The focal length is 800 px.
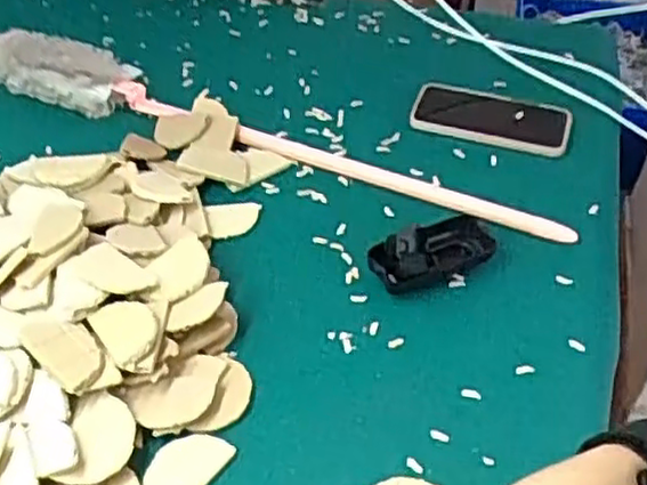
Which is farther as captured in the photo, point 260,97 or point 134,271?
point 260,97

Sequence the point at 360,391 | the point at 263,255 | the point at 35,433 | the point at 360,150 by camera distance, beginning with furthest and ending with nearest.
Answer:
the point at 360,150 → the point at 263,255 → the point at 360,391 → the point at 35,433

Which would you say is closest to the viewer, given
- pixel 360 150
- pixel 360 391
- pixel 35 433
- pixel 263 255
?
pixel 35 433

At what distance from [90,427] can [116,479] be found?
4.0 cm

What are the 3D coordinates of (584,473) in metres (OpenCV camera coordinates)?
(0.092, 0.082, 0.283)

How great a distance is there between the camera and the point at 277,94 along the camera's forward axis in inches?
35.15

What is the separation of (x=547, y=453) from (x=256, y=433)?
0.681ft

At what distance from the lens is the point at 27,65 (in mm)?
872

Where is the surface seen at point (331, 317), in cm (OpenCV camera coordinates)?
(0.7, 6.2, 66.0)

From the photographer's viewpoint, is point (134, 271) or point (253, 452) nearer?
point (253, 452)

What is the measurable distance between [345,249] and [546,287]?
0.579 ft

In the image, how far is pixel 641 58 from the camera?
1.779m

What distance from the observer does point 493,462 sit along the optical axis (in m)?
0.563

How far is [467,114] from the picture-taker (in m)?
0.885

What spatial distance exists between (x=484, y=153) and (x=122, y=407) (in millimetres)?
444

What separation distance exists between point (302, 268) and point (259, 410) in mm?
155

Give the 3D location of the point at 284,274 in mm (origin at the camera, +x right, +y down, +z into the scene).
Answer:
(-34, 28, 695)

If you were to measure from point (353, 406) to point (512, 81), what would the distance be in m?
0.445

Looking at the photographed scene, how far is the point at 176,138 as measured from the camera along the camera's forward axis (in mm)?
819

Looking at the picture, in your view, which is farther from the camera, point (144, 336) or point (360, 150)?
point (360, 150)

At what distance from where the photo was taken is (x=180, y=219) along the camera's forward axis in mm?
714

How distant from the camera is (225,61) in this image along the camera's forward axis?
3.063 feet

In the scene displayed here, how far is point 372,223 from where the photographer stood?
73.6cm
